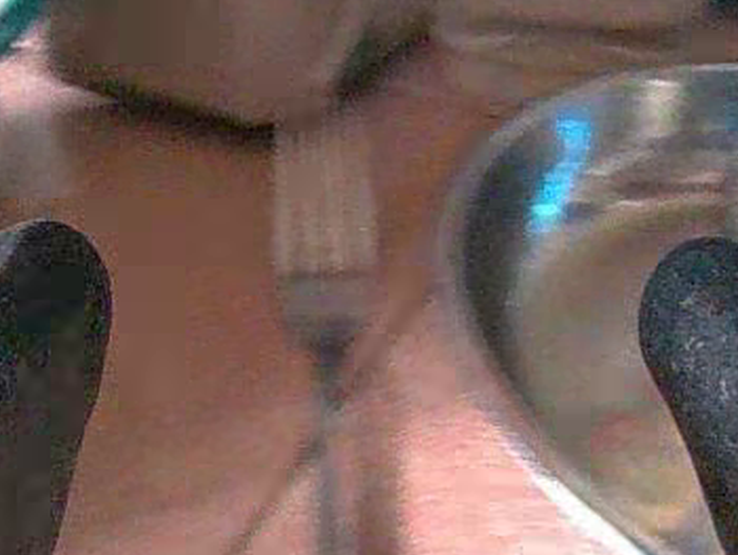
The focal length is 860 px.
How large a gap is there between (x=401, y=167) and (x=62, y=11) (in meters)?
0.108

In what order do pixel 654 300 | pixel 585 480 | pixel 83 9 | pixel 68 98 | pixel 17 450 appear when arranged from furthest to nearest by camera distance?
pixel 68 98 → pixel 83 9 → pixel 585 480 → pixel 654 300 → pixel 17 450

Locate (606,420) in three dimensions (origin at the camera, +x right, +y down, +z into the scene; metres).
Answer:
(0.045, 0.027, 0.166)

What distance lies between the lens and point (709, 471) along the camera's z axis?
0.088 metres

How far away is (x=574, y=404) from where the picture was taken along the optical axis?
0.169 metres

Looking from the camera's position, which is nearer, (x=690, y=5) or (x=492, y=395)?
(x=492, y=395)

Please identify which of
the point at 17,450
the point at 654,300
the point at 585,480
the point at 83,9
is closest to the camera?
the point at 17,450

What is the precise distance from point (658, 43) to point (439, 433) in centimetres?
15.3

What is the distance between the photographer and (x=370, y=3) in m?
0.234

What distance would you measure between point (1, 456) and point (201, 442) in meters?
0.110

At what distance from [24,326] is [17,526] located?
1.8cm

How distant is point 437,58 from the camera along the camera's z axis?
28.0 centimetres

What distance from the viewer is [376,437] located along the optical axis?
174 millimetres

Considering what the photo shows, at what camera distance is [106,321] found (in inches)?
3.93

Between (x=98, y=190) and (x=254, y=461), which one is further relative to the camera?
(x=98, y=190)

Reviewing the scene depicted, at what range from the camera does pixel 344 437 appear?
17.4cm

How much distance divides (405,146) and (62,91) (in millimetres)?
122

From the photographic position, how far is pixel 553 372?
0.175m

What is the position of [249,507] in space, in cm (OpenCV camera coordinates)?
(-2.3, 4.4, 16.4)

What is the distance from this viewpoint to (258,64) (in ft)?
0.742

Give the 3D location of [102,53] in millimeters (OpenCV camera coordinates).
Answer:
(-78, -66, 240)

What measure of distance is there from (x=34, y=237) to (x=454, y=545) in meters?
0.098

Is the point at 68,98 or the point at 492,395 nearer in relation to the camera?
the point at 492,395
